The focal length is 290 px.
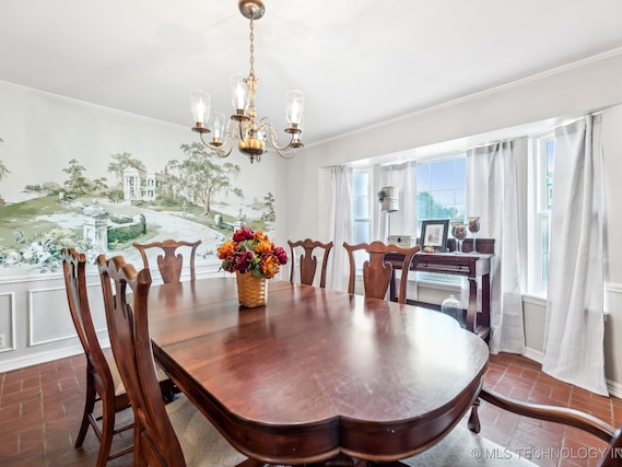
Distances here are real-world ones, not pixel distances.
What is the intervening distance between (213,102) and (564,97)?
3085mm

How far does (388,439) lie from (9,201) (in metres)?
3.63

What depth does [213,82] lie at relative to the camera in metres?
2.57

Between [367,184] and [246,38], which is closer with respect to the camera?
[246,38]

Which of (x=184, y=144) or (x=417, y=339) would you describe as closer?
(x=417, y=339)

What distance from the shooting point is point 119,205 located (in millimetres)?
3258

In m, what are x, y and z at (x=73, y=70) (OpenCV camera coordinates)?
(-1.93, -1.33, 2.43)

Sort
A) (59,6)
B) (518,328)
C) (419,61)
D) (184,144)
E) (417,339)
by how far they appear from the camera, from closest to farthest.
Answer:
(417,339)
(59,6)
(419,61)
(518,328)
(184,144)

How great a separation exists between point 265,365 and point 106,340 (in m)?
3.16

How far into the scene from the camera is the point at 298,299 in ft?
6.28

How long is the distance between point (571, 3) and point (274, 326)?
242 centimetres

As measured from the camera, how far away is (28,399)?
2.22 meters

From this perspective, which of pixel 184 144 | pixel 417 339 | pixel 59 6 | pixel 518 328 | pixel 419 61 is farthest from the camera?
pixel 184 144

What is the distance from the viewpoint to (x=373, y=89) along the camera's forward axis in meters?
2.65

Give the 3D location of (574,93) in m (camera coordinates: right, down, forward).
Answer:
(2.06, -1.09, 2.21)

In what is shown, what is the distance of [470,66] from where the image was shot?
7.41 feet

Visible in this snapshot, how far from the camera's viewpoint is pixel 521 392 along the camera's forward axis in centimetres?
215

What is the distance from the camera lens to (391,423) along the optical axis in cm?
68

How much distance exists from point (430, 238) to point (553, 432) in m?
2.02

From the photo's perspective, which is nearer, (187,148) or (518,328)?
(518,328)

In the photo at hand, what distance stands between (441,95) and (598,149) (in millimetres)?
1321

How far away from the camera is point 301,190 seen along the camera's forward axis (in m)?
4.60

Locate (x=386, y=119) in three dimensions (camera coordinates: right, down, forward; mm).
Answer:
(892, -1336, 3386)
